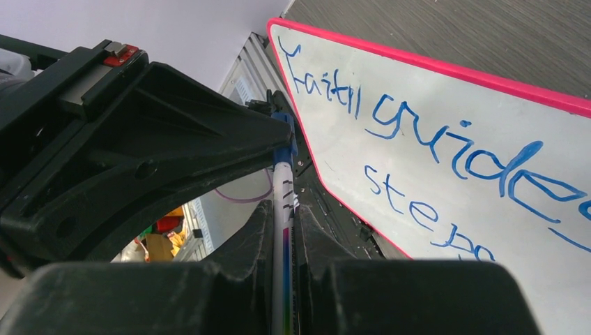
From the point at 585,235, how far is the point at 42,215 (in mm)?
255

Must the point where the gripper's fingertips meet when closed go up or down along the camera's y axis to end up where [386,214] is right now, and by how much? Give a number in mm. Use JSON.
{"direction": "down", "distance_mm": 36}

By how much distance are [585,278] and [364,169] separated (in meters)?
0.204

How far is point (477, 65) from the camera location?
382 mm

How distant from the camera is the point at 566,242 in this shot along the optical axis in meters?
0.183

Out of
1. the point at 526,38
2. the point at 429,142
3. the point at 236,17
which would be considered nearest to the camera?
the point at 429,142

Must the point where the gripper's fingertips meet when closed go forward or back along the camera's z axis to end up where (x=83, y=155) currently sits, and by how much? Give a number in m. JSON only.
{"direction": "back", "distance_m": 0.038}

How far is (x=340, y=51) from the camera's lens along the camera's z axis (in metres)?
0.249

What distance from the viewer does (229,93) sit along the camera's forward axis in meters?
0.844

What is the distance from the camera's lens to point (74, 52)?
0.131m

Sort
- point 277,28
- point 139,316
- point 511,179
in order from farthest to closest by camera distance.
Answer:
point 277,28 → point 511,179 → point 139,316

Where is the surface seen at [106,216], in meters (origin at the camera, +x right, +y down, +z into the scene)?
(-0.070, 0.017, 0.113)

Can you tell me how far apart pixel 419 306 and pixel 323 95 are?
0.307 m

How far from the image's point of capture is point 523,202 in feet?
0.623

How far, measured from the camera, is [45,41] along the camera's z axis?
0.602 metres

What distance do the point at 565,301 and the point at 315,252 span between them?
0.796 feet

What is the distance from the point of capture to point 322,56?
0.909ft

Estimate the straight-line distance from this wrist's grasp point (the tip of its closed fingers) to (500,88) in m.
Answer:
0.128

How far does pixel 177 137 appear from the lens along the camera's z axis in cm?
14.4

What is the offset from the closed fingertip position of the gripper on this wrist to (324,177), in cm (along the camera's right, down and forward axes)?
(5.7, -0.8, 34.5)

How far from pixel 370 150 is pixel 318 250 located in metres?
0.243

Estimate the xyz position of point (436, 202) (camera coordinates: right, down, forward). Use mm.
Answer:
(132, 28, 272)

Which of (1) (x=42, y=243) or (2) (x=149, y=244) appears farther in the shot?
(2) (x=149, y=244)

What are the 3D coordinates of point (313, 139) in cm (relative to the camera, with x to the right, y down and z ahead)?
(3.1, -4.5, 42.9)

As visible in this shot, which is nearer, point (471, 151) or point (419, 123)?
point (471, 151)
